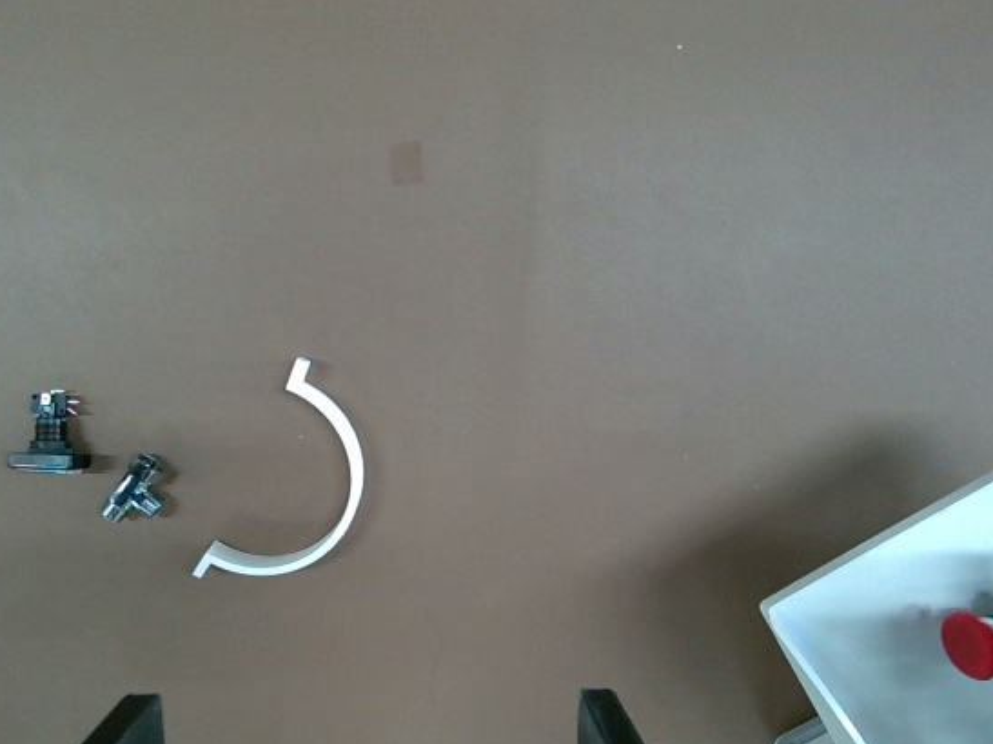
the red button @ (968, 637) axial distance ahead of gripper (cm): 24.2
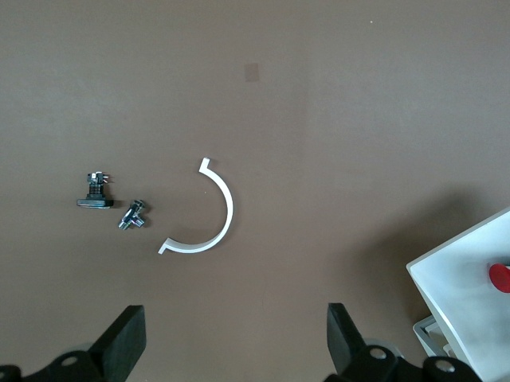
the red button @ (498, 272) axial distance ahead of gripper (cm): 23.5
